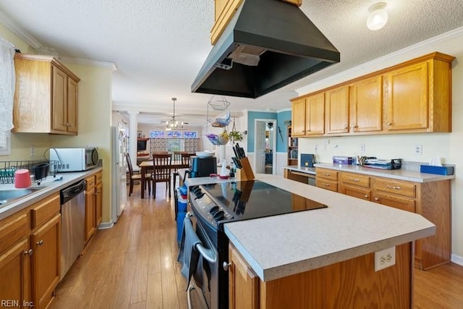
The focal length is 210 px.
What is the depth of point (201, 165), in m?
2.23
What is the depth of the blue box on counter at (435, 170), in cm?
212.9
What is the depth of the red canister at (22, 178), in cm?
152.5
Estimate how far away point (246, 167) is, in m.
1.93
